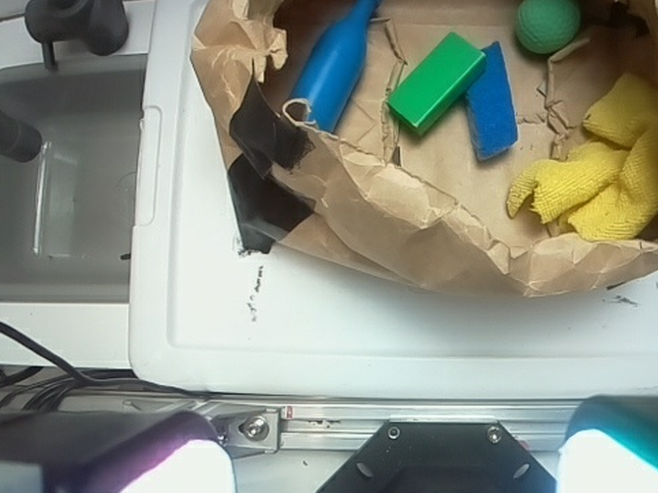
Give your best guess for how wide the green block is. My estimate is 3.2 cm.
